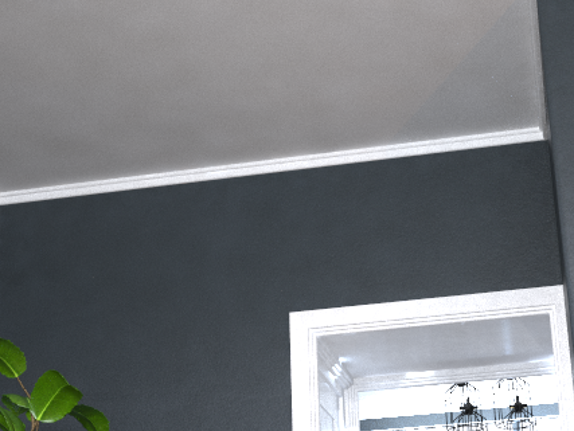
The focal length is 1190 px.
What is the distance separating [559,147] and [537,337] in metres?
1.66

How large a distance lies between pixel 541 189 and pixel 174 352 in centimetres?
170

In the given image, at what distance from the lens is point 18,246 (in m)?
5.47

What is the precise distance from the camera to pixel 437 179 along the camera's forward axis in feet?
16.7

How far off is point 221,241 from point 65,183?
31.4 inches

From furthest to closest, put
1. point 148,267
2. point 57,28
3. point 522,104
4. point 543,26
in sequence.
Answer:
1. point 148,267
2. point 522,104
3. point 57,28
4. point 543,26

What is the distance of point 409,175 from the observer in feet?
16.9

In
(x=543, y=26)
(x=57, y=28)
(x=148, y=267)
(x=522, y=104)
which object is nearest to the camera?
(x=543, y=26)

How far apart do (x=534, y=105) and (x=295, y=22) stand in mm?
1168

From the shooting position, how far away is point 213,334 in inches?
200

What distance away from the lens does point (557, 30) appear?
13.0 ft

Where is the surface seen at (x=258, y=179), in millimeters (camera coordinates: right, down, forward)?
(-122, -157, 5312)

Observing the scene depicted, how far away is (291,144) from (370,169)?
0.36 meters

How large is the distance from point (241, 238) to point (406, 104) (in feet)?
3.12

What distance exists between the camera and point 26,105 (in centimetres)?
482

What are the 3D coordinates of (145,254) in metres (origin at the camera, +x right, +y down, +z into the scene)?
(-0.62, 0.17, 5.31)

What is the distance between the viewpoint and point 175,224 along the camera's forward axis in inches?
210

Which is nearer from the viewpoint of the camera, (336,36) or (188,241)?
(336,36)

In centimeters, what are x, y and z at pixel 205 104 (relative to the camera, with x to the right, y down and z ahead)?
(-32, -44, 484)

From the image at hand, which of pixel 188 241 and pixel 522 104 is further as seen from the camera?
pixel 188 241

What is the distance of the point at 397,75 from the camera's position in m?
4.65

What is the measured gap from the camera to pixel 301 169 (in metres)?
5.28

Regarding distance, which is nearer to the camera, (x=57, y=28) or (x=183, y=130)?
(x=57, y=28)
